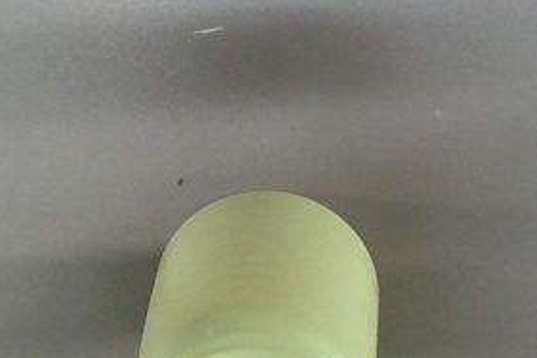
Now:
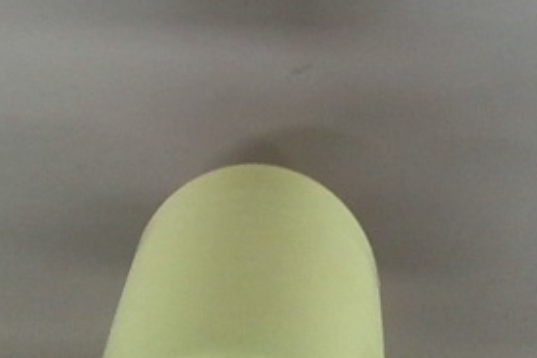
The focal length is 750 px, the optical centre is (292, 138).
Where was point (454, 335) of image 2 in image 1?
out of view
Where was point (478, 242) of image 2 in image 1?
[402, 339]
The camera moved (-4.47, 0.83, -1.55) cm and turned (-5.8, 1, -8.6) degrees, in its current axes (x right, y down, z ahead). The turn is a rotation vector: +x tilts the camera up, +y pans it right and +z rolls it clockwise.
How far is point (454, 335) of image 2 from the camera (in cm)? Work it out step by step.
In image 1: out of view, so can't triangulate
Depth by eye: about 28.8 cm
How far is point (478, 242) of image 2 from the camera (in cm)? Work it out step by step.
In image 1: (402, 339)
Lens distortion: small
Corrected for the turn = (402, 339) rotated by (5.8, -1, 8.6) degrees = (361, 272)
Shift in x = 361 - 478 = -117 px
Pixels from centre = 361 - 292 = 69 px
Depth = (focal length * move right - pixels from centre * move ahead) / shift = (750 * (-4.47) - 69 * (-1.55)) / (-117) = (-3352.5 - (-106.95)) / (-117) = -3245.55 / (-117) = 27.7 cm
